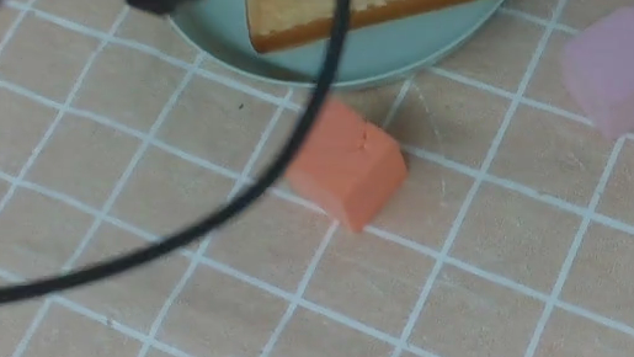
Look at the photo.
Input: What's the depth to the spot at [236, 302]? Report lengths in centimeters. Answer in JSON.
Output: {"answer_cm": 46.6}
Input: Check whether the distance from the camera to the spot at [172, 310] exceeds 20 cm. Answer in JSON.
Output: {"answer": true}
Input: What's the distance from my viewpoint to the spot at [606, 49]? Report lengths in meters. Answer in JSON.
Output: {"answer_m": 0.439}
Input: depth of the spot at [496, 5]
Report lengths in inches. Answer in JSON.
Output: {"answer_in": 18.7}
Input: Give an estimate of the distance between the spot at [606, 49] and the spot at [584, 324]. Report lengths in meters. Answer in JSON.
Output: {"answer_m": 0.110}
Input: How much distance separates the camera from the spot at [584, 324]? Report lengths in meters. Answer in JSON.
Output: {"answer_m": 0.430}
